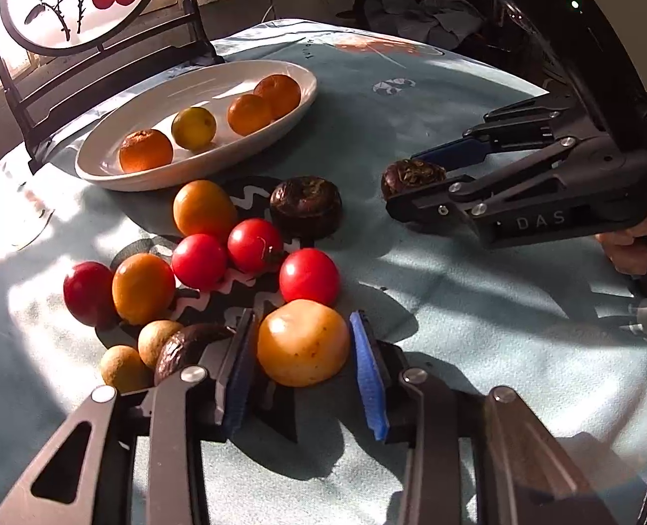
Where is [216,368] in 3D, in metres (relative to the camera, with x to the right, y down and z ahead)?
(-0.031, 0.032, 0.082)

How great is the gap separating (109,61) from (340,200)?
107.5cm

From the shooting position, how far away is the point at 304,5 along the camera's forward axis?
3.113 ft

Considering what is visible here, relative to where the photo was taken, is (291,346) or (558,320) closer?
(291,346)

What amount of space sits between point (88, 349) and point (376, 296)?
16.9 cm

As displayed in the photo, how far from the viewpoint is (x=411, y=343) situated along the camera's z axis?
0.446 ft

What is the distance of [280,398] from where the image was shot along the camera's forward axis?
124mm

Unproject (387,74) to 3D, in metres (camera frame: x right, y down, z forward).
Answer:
(0.078, -0.216, 0.301)

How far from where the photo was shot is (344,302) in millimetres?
153

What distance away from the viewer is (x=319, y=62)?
343 mm

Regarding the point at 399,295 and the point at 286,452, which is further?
the point at 399,295

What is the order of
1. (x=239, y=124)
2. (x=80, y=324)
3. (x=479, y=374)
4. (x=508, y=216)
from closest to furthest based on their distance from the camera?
(x=508, y=216)
(x=479, y=374)
(x=80, y=324)
(x=239, y=124)

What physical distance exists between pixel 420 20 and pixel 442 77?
2.821ft

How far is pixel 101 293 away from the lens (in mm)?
136

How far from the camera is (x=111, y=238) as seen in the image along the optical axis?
0.188 m

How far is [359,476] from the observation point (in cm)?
10.1

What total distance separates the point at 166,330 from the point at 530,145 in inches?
8.80

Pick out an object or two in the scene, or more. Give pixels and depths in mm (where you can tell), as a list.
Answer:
- dark wrinkled fruit (184, 347): 107 mm
- white oval plate (114, 173)
- red fruits (308, 275): 138 mm
- yellow-orange fruit (303, 342): 106 mm
